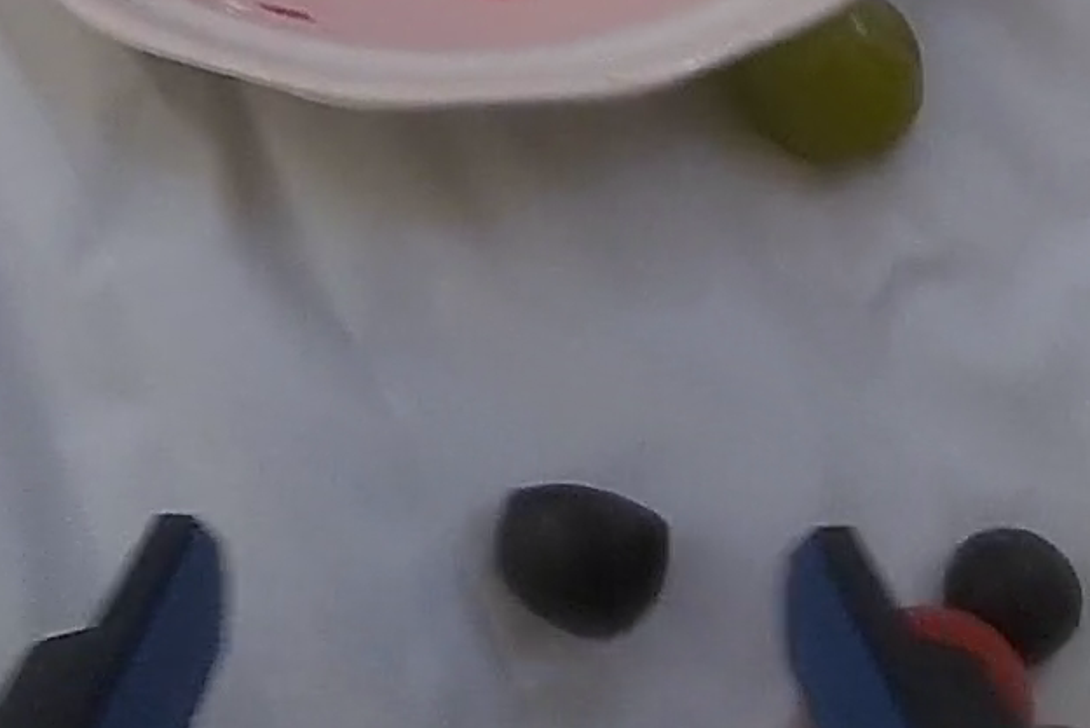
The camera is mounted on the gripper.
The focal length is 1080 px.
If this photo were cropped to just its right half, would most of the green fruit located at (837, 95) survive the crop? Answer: Yes
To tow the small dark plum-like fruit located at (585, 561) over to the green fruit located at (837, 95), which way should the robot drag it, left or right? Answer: Right
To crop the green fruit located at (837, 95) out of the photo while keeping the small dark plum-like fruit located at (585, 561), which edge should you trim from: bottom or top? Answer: Top
